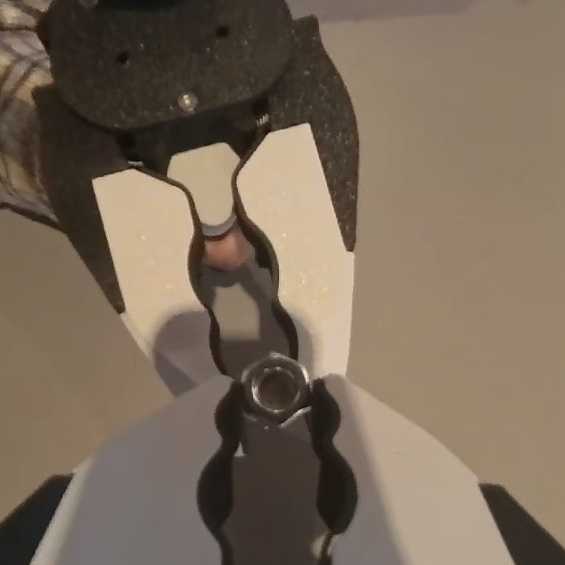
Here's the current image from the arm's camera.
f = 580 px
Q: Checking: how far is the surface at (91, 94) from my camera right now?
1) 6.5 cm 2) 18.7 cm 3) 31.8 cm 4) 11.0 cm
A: 2
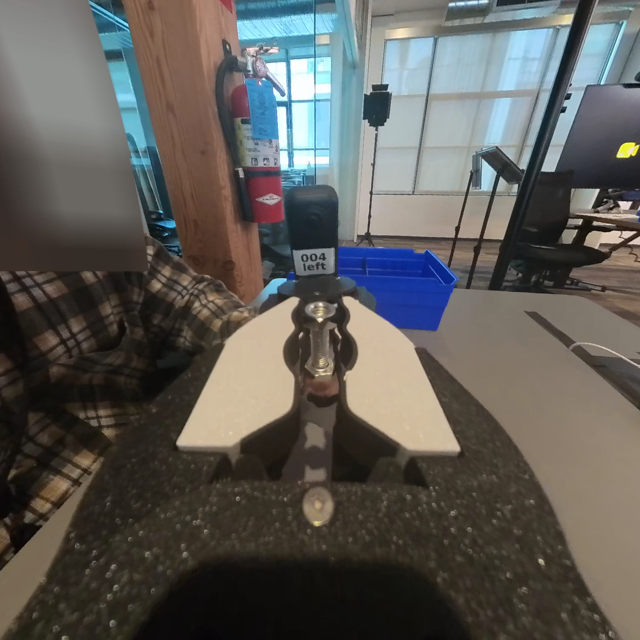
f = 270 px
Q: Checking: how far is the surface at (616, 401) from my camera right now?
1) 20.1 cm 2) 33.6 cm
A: 2
